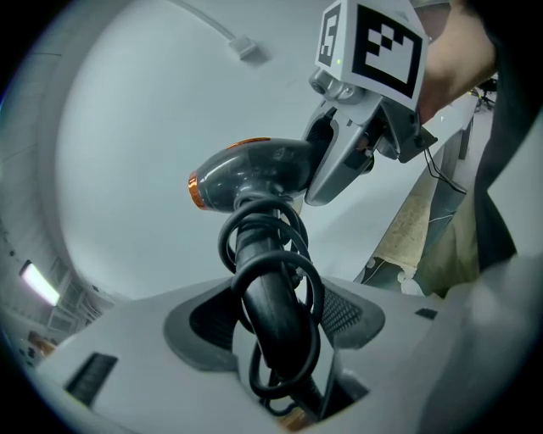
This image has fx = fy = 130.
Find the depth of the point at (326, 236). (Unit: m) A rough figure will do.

0.38

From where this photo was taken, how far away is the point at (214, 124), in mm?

478

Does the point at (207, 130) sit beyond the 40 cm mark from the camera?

Yes.

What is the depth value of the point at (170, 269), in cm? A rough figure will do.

95

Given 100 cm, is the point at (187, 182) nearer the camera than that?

Yes.

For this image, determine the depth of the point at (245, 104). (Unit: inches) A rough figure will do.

18

